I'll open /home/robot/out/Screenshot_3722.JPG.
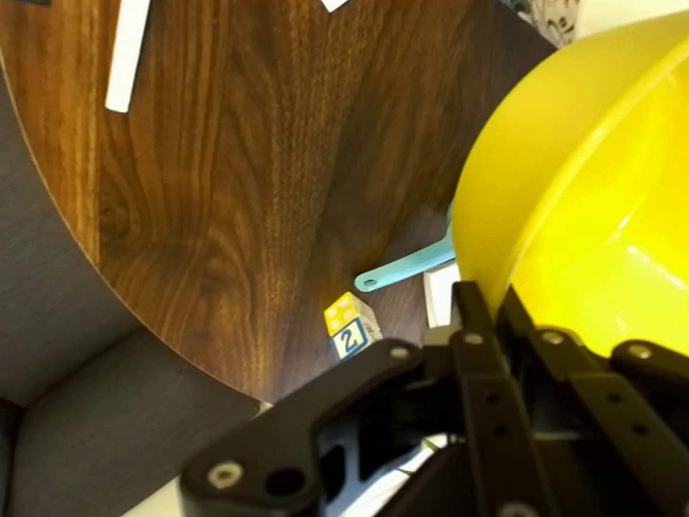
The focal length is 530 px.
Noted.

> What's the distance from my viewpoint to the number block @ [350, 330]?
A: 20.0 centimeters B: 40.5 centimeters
B
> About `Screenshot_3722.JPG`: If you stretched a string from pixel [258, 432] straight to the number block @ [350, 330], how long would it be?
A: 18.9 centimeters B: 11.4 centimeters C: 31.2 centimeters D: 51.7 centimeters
C
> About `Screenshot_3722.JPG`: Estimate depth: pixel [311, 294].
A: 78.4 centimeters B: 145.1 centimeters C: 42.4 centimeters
C
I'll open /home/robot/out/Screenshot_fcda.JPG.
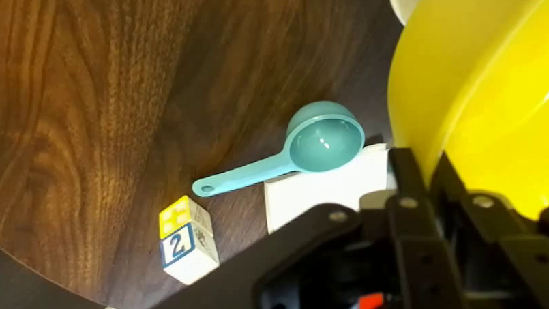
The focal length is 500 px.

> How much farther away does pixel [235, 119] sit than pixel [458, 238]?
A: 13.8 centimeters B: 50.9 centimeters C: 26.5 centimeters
C
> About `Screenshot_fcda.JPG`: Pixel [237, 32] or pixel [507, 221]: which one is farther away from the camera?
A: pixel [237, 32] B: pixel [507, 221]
A
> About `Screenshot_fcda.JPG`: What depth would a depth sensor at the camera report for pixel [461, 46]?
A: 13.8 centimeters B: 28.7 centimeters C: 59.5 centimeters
A
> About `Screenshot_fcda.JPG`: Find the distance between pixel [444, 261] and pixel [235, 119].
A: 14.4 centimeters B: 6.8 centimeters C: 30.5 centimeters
C
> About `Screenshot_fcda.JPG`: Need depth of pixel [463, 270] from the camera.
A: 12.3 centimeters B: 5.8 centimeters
A
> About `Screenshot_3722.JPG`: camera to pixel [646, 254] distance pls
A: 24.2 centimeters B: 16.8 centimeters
A
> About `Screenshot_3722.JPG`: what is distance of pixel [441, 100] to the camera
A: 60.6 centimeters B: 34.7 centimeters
B
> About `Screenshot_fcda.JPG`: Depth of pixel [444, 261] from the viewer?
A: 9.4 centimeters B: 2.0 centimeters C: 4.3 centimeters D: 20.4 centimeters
A
